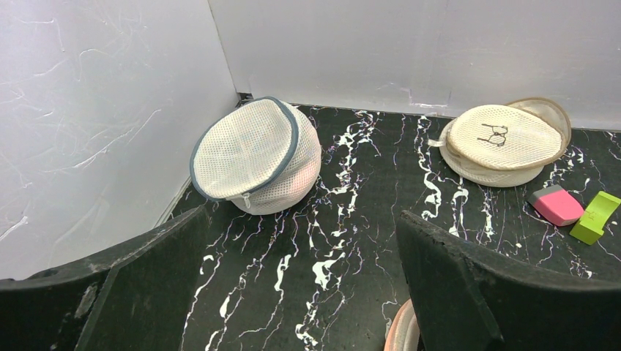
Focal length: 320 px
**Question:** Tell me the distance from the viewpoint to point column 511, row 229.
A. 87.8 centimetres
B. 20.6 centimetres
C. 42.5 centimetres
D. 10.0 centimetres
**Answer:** C

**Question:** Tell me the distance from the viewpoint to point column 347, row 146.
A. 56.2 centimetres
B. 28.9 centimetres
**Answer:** A

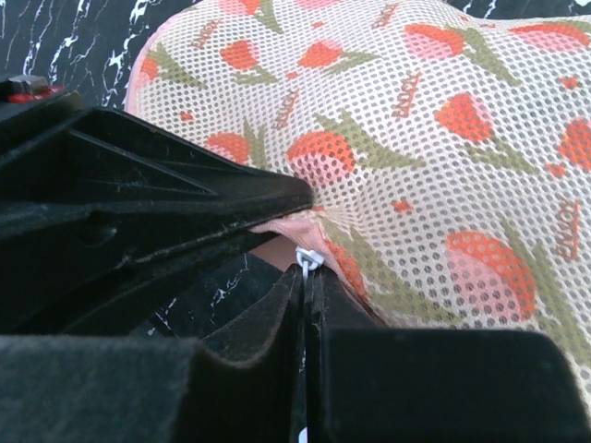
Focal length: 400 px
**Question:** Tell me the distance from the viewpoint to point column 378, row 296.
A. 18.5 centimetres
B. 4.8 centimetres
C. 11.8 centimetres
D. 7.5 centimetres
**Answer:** C

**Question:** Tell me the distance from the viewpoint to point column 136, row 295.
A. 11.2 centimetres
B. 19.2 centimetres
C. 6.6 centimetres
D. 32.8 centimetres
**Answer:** A

